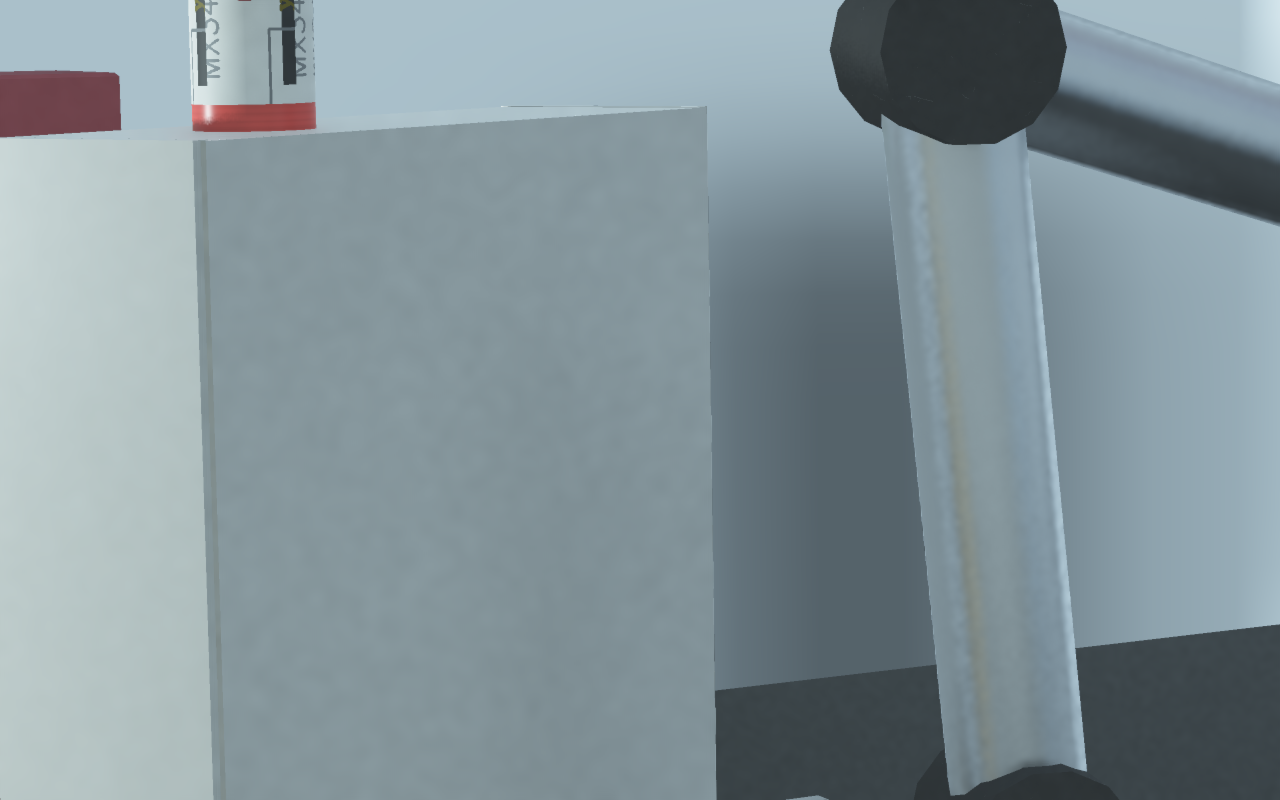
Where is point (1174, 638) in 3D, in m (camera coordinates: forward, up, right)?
(7.812, -0.550, 1.232)

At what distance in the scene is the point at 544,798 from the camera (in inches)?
80.90

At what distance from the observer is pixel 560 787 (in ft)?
6.789

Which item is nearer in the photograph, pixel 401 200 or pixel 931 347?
pixel 931 347

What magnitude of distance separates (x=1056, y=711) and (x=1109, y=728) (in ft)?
16.869

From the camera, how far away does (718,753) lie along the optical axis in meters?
6.697

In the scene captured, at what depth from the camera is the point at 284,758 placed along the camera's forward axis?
1.837 meters

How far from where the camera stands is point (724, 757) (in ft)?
21.853

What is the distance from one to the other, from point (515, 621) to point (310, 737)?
0.202 meters

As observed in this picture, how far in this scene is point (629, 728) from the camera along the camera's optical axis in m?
2.133

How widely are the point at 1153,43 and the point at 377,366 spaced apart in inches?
18.24

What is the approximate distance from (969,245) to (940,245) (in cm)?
1.5

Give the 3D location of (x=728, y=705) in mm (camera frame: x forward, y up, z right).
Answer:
(7150, -645, 187)

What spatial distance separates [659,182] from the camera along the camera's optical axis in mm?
2131

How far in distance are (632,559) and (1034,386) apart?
41.8cm

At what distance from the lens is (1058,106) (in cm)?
178.6

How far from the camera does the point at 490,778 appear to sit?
2.005 m

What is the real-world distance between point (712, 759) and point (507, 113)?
44.7 centimetres

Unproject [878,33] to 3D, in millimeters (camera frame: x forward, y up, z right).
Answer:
(1734, 187, 122)
